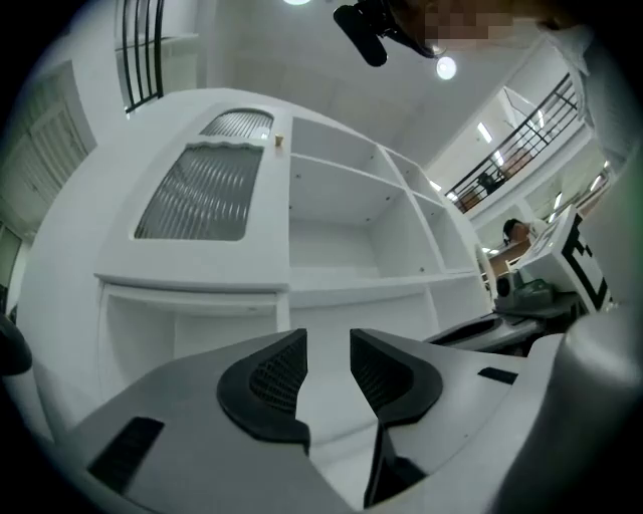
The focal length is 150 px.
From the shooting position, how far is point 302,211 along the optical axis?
50.6cm

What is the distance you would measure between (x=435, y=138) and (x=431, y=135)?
5.66 inches

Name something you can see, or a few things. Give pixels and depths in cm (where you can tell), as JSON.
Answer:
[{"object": "shelves", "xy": [342, 251], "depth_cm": 55.3}, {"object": "open door", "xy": [200, 191]}]

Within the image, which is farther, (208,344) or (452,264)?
(452,264)

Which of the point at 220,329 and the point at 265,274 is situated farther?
the point at 220,329

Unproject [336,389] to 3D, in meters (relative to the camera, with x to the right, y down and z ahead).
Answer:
(0.031, 0.388, 0.359)

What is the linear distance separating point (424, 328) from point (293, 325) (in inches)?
21.94

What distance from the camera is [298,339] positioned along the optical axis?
0.282ft

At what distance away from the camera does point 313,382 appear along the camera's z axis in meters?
0.35

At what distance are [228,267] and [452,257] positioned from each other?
2.463 feet

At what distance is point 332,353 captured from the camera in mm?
400

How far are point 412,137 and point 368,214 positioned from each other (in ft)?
14.13

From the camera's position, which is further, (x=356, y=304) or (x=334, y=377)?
(x=356, y=304)

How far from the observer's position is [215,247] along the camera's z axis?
16.7 cm

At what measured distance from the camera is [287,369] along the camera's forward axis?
0.248ft

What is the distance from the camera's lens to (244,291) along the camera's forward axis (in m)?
0.17

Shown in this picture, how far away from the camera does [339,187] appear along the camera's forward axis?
1.411 feet

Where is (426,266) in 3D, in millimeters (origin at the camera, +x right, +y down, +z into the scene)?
(289, 29, 386)
